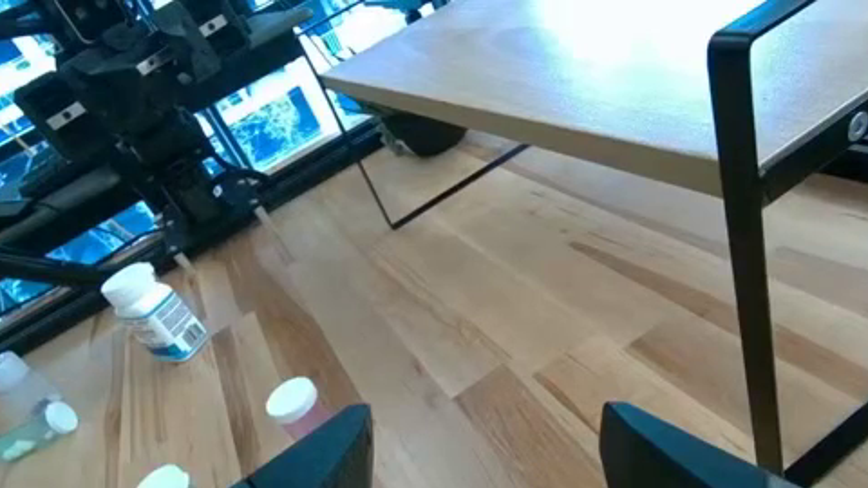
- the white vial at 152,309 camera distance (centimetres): 47
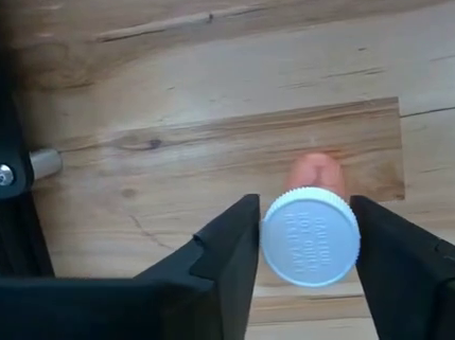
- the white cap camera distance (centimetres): 9
